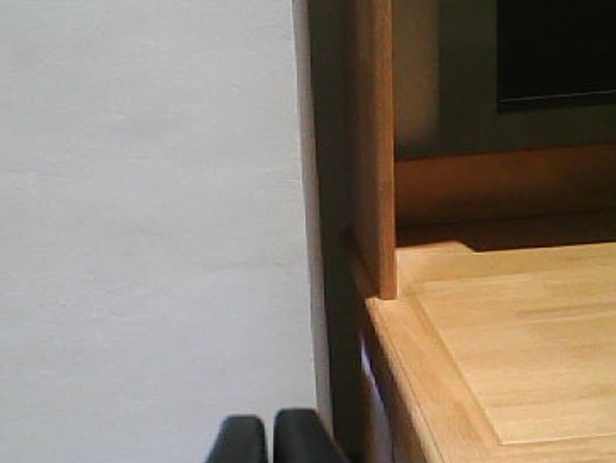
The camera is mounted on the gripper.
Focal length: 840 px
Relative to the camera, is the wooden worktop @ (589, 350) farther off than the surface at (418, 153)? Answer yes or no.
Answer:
No.
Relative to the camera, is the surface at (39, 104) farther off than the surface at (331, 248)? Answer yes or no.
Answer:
No.
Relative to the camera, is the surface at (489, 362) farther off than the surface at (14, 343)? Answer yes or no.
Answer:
No.
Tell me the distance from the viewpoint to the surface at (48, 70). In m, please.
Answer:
0.708 m.
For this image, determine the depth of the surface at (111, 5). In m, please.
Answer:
0.696 m.
